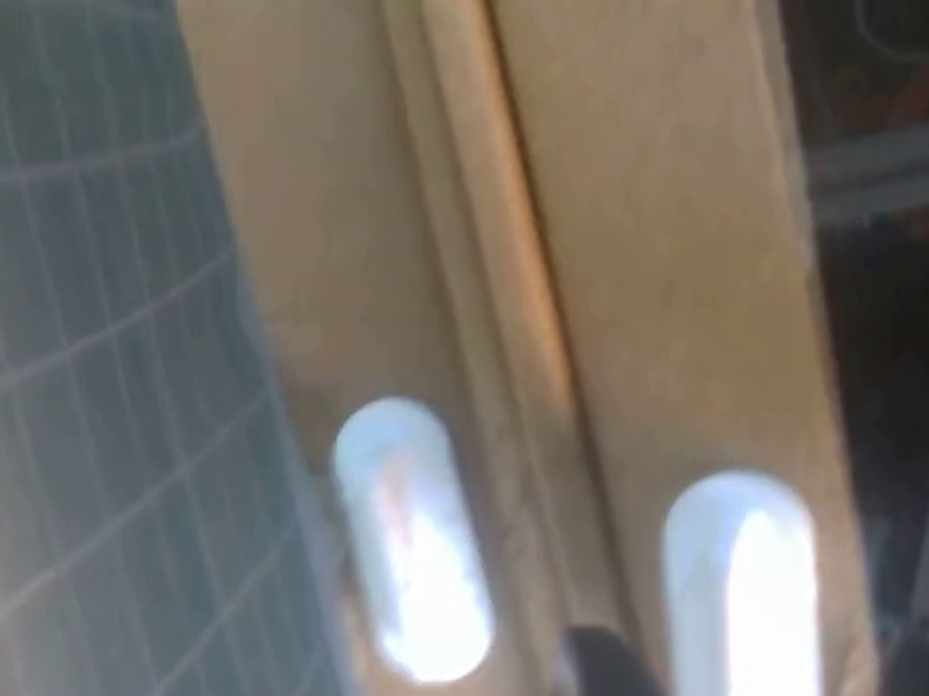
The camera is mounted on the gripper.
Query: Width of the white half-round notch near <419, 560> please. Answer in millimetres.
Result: Just about 17 mm.
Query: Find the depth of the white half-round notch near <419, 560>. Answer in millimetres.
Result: It's roughly 161 mm from the lens.
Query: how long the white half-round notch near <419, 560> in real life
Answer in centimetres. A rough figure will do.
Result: My estimate is 4 cm.
